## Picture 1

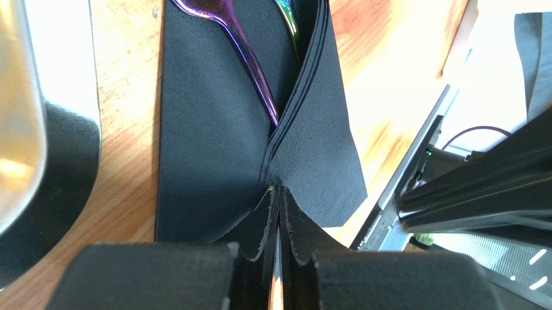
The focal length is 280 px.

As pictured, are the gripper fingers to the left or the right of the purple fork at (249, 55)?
right
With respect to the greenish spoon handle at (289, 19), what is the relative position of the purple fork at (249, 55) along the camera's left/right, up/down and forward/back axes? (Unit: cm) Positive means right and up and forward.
-1.5, -1.8, -1.0
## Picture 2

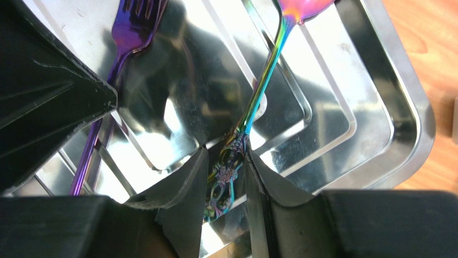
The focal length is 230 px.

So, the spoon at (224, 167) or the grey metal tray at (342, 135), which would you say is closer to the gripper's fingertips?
spoon
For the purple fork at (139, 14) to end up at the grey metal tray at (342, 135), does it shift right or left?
right
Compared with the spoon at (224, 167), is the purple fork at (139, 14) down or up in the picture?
up
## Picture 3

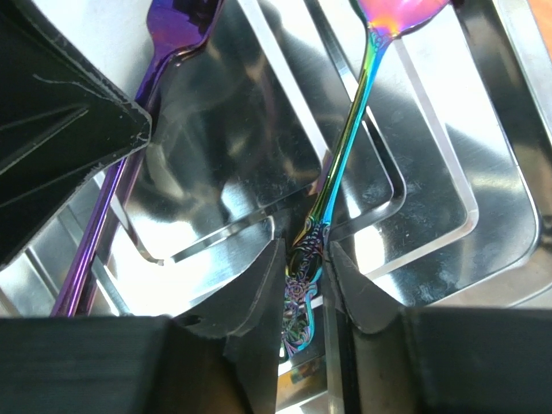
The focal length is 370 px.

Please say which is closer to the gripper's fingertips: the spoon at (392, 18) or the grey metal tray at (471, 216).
grey metal tray
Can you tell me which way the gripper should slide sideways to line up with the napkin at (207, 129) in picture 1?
left
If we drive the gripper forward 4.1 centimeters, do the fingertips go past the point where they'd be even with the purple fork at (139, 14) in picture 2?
no
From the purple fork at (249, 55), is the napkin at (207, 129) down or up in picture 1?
down
